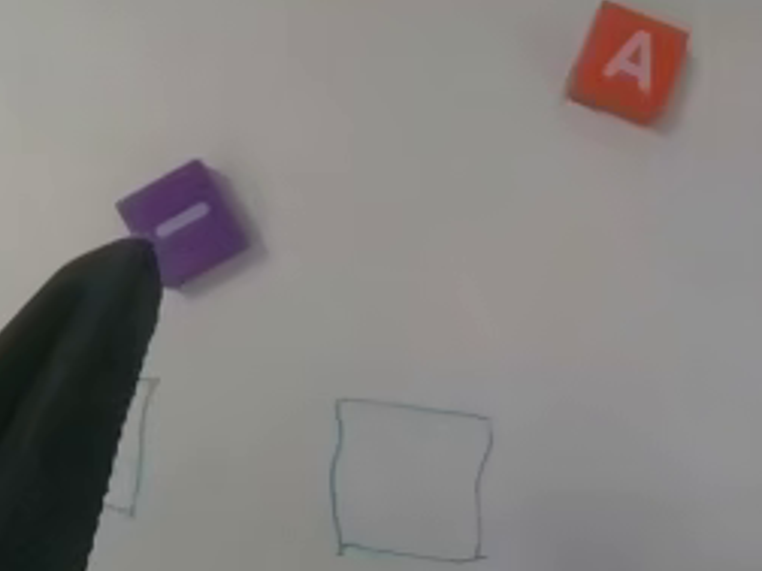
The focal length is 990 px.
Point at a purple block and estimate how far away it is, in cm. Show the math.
Location: (179, 216)
Edges: (158, 178), (207, 268)
Span in the image = √((207 − 158)² + (268 − 178)²) = 102 px
Real span ≈ 3.1 cm
Depth = focal length × real span ÷ span in the image = 990 × 3.1 ÷ 102 = 30.1 cm
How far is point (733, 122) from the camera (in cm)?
32.6
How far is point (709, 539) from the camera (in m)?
0.322
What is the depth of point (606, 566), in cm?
32.0
